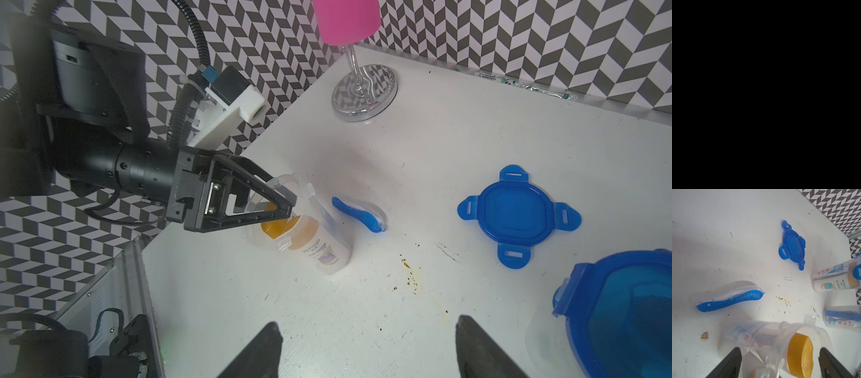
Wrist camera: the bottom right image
> How far would my fingertips travel in a straight line to get to the blue toothbrush seen at (729, 299)?
11.5 centimeters
> What's the distance from the claw tips to the gold cap seen at (800, 354)?
2.4 centimeters
